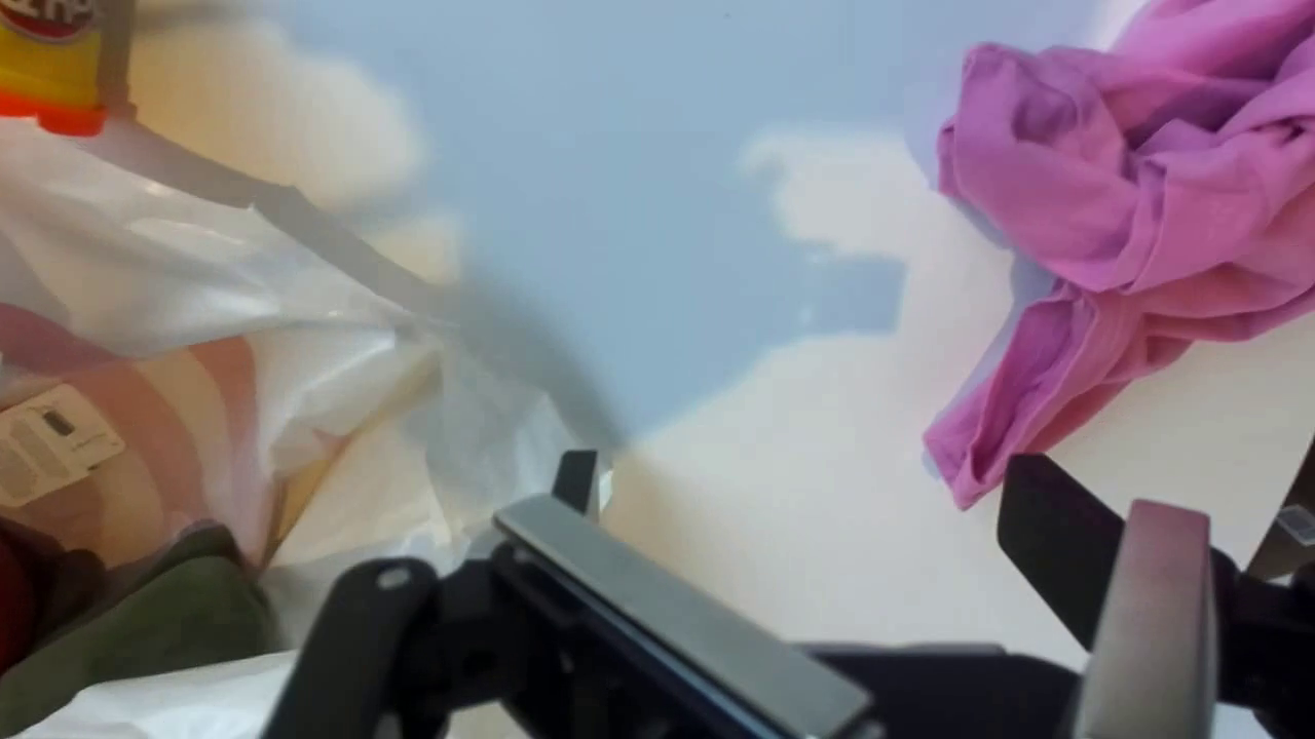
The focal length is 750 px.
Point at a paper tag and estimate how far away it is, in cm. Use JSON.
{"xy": [57, 434], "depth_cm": 26.9}
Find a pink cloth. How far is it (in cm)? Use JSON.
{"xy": [1065, 155], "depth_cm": 23.5}
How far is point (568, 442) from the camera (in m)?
0.29
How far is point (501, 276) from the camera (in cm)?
27.7
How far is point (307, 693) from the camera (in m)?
0.08
